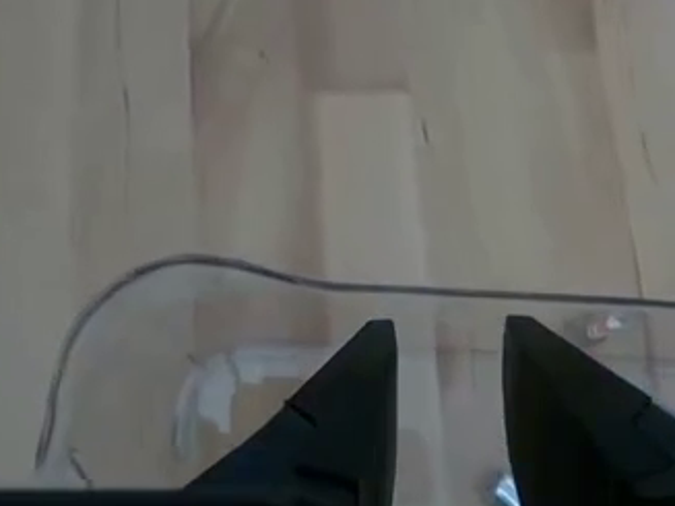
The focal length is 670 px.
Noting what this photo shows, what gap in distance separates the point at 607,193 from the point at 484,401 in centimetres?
10.5

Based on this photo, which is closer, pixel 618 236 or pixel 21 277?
pixel 21 277

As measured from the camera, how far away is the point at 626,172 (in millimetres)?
286

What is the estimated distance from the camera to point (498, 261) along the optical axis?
0.271 metres

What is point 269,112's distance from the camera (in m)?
0.278

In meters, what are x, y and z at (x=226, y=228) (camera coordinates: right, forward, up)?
(-0.043, 0.265, 0.010)

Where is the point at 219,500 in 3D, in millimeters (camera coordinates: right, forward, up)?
(-6, 36, -13)

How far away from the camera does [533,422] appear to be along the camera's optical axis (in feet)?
0.275

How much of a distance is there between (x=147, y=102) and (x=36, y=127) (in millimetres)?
44

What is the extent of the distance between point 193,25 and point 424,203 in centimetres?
12.3

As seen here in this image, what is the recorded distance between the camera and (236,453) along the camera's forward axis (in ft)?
0.216

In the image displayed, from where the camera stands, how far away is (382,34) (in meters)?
0.290

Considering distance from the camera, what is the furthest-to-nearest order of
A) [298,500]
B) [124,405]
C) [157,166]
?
[157,166]
[124,405]
[298,500]

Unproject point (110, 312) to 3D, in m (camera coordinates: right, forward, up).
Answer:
(-0.083, 0.254, -0.022)

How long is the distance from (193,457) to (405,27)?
0.196m

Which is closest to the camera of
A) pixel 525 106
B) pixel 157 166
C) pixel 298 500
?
pixel 298 500

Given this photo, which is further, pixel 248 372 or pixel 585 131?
pixel 585 131

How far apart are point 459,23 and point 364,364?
0.805 ft

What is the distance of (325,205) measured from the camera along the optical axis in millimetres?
271

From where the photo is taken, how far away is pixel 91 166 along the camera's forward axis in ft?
0.872

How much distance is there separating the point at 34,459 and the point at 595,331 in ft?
0.706

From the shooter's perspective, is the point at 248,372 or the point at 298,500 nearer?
the point at 298,500

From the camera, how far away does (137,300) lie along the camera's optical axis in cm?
25.5
